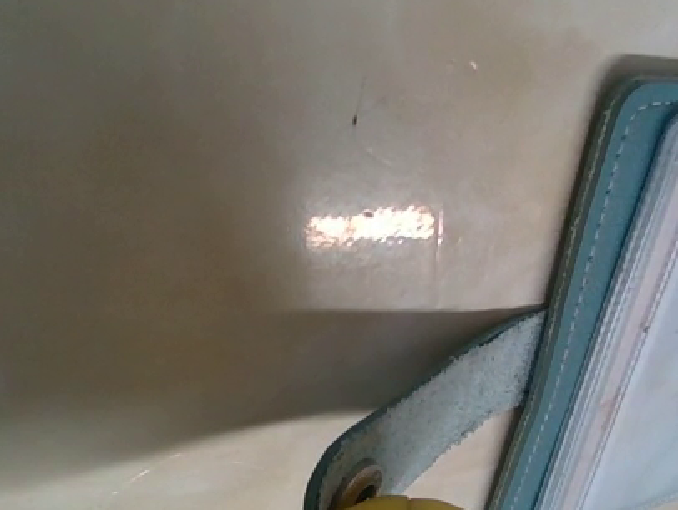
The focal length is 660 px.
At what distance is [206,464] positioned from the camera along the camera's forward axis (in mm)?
103

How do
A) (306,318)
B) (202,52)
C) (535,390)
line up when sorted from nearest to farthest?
1. (202,52)
2. (306,318)
3. (535,390)

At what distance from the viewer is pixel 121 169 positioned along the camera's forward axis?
0.253 feet

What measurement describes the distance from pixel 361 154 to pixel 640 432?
0.088m

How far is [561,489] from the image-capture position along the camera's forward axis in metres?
0.131

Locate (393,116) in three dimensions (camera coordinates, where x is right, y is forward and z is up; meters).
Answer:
(0.007, 0.086, 0.018)

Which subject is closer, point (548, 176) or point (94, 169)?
point (94, 169)

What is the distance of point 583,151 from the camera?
10.1 cm

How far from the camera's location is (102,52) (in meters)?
0.071

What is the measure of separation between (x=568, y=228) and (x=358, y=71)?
0.048 meters

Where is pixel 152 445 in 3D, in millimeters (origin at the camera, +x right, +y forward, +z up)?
(-27, 97, -28)

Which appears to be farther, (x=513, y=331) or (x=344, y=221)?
(x=513, y=331)

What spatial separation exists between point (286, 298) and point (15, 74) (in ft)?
0.138

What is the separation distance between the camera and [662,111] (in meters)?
0.097

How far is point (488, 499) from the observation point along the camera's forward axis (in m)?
0.137

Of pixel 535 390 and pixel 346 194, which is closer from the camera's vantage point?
pixel 346 194

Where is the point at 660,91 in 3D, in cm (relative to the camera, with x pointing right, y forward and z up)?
(4.8, 9.5, 2.4)

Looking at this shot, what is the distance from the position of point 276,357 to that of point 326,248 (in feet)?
0.061

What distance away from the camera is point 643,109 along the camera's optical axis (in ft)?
0.316

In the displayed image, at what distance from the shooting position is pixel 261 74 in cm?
7.8

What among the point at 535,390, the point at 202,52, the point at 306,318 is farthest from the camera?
the point at 535,390

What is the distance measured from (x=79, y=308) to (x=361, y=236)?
0.123 feet
